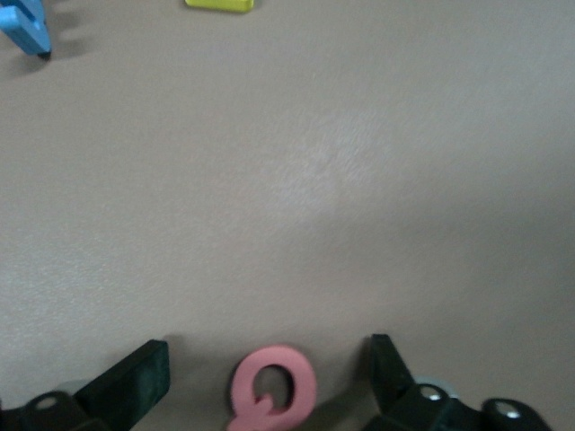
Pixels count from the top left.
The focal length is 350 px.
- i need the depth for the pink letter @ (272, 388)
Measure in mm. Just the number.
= 140
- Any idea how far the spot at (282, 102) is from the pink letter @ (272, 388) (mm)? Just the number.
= 122
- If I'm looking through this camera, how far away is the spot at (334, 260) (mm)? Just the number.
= 149
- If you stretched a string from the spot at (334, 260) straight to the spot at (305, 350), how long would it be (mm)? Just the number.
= 39
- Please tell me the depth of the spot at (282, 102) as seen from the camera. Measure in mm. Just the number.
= 156
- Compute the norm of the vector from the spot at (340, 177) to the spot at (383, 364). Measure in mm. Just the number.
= 78
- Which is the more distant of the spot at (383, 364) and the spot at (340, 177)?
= spot at (340, 177)
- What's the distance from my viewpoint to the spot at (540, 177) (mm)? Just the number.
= 163
